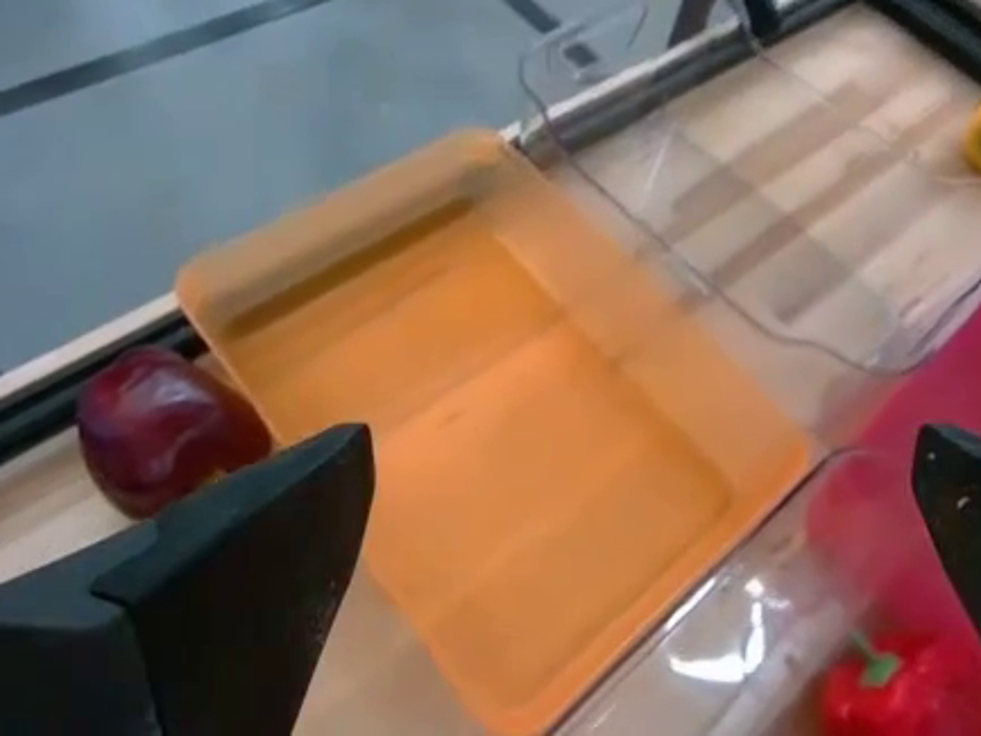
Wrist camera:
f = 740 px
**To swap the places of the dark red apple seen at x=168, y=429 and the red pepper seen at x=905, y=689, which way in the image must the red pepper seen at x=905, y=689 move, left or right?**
Left.

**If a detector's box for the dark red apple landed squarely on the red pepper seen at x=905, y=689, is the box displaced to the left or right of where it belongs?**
Right.

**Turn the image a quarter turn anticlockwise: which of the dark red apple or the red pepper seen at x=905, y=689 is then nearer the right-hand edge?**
The red pepper.

